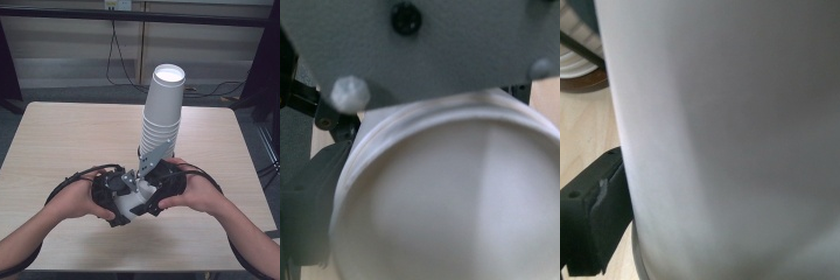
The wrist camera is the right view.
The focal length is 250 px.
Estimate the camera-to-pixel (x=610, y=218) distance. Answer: 75 millimeters
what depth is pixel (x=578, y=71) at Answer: 182 millimeters
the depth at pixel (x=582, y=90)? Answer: 194 millimeters
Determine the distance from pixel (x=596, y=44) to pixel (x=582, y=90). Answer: 43 millimeters
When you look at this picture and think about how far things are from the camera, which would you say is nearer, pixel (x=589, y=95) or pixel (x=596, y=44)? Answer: Pixel (x=596, y=44)
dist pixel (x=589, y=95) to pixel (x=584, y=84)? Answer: 12 millimeters
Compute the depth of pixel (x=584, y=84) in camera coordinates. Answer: 189 millimeters
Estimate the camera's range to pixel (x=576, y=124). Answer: 198 millimeters
